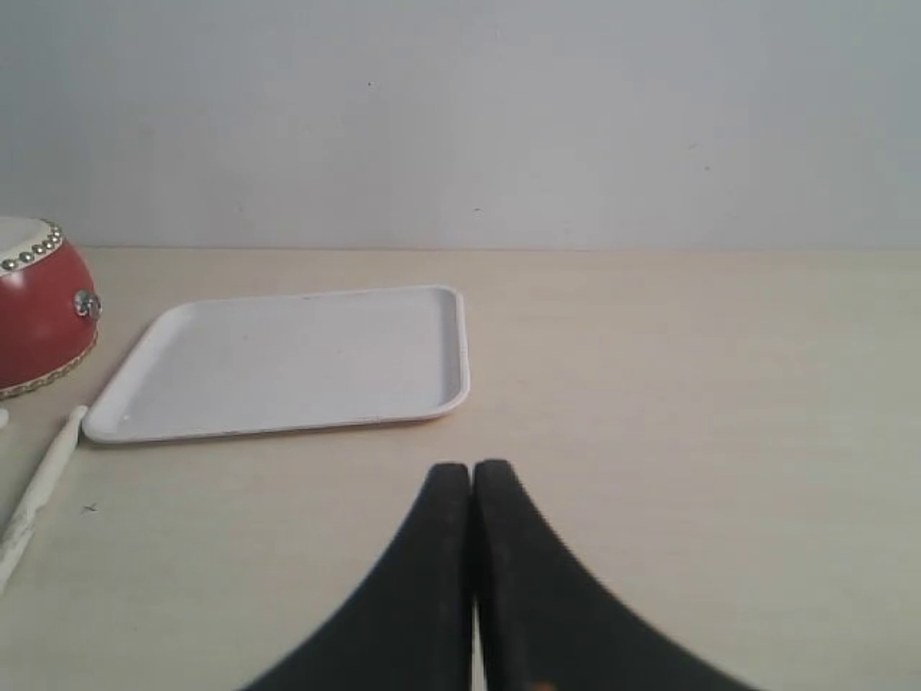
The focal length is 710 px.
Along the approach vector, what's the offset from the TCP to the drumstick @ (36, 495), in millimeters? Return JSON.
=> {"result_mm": 273}
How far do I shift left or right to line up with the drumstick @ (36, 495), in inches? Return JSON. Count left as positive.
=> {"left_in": 10.0}
